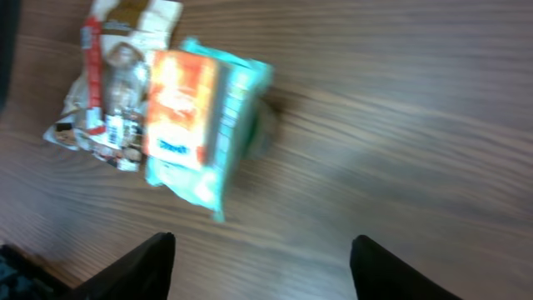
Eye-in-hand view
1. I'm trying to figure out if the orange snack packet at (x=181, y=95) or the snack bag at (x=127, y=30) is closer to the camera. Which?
The orange snack packet.
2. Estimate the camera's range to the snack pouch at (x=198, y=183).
Approx. 21.3 centimeters.
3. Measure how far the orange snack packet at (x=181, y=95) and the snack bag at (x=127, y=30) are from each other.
Approx. 23.5 centimeters.
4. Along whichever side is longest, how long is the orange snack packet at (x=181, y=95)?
Approx. 7.6 centimeters.
